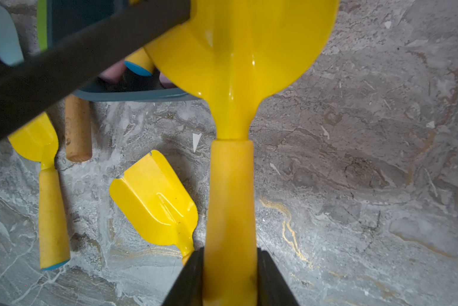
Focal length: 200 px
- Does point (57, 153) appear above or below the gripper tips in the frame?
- Above
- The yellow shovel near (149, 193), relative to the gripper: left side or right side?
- Left
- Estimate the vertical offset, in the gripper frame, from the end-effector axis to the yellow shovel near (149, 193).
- 4.5 centimeters down
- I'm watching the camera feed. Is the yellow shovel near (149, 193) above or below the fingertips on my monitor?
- Above
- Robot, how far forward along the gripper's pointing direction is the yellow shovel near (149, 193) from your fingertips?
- 10.3 centimeters
